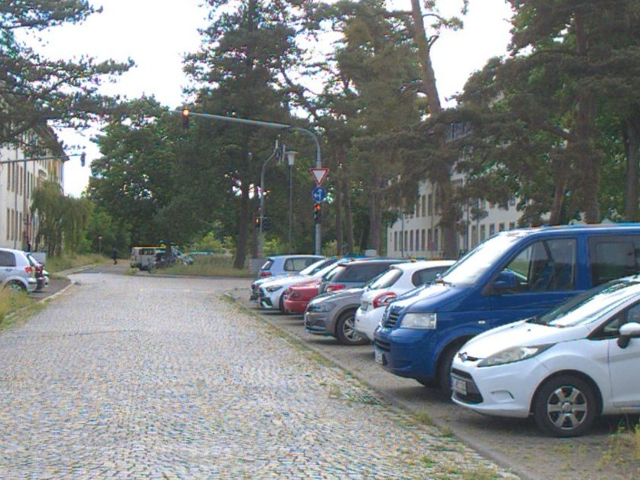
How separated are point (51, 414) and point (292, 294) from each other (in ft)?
56.4

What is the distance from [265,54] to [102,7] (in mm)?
19391

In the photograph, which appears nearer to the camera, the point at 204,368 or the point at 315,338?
the point at 204,368

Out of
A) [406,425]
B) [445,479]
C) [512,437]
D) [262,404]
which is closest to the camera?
[445,479]

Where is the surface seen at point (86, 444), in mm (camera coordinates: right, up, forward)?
(-1890, -1575, 9851)

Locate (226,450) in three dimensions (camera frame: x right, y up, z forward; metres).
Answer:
(-0.77, -1.63, 10.04)

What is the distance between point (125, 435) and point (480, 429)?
142 inches

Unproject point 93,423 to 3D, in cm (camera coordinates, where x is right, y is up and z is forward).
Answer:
(-203, -157, 1097)

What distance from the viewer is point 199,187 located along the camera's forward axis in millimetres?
78812

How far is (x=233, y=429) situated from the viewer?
10895mm

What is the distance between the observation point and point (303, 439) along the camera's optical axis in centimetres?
1072

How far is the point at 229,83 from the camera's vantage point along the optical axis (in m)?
79.6

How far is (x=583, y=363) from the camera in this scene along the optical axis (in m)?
11.8

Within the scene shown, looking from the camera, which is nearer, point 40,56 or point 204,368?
point 204,368

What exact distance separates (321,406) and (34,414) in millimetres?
3328

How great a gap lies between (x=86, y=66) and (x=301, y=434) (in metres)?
48.0

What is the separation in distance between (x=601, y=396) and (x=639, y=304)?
914mm

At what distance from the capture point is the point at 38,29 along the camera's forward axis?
56.9m

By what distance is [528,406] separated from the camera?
11.8 meters

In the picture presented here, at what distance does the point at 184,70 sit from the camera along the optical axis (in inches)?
3116

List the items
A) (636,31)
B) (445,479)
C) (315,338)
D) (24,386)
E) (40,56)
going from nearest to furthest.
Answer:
(445,479)
(24,386)
(315,338)
(636,31)
(40,56)

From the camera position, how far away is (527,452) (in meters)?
10.6

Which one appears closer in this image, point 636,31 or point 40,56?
point 636,31
